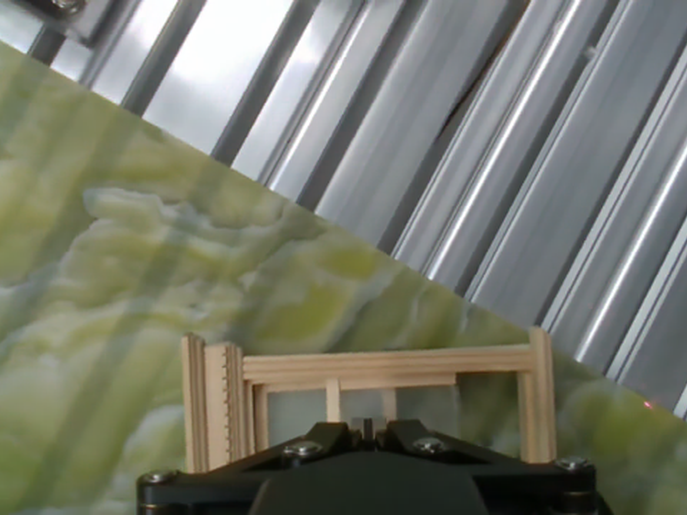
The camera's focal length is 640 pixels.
How far do you reckon the surface at (530, 196) is from the surface at (59, 249) in metres? 0.201
How far is the surface at (621, 273) located from the surface at (3, 206) in metres? 0.266
Give me the range from the camera to the surface at (621, 273). In metres, please. 0.294
How far does the surface at (59, 249) lie from the point of view of this shot in metres? 0.267
Is the surface at (530, 196) nearer than 0.1 metres to the camera or not? no
